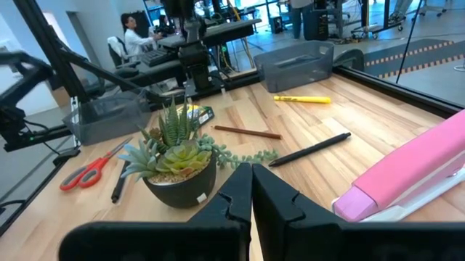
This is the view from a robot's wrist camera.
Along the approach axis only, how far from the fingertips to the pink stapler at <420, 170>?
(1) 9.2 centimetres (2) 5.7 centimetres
1
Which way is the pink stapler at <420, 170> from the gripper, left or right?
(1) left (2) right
2
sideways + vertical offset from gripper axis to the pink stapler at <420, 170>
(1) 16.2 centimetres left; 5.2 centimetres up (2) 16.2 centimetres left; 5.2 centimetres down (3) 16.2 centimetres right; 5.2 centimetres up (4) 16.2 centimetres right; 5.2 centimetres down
4
